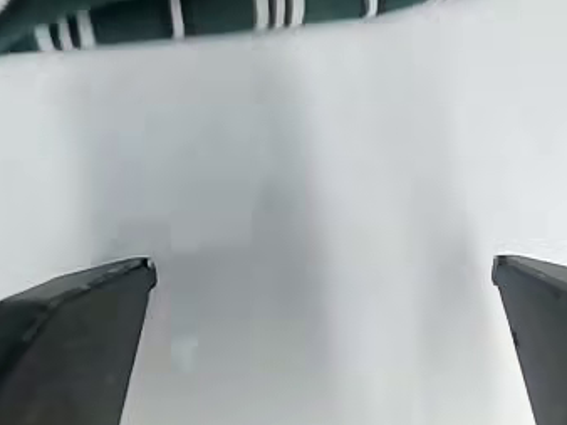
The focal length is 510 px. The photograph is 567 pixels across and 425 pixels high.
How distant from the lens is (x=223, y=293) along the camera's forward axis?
0.110 meters

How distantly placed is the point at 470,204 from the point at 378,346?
4.2 cm

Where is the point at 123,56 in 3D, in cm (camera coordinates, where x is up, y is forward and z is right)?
(3.2, 11.1, -3.3)

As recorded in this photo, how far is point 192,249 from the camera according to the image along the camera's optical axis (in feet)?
0.361

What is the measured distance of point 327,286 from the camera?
115mm

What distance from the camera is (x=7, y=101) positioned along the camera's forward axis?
10.5 cm

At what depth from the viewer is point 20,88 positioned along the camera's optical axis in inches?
4.15

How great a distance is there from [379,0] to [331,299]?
0.068 m

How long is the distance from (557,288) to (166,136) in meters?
0.081

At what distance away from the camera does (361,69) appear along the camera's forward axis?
0.123 m

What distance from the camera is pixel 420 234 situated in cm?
12.0

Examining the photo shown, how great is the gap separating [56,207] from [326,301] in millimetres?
60

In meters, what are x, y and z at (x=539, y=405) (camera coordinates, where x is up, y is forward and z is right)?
(-0.031, 0.078, 0.042)

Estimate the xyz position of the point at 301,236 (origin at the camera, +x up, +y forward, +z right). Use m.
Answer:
(-0.005, 0.115, 0.004)

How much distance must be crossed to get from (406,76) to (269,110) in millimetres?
35

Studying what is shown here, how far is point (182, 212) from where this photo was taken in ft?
0.363

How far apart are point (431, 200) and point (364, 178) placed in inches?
0.69

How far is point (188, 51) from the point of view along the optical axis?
115 mm
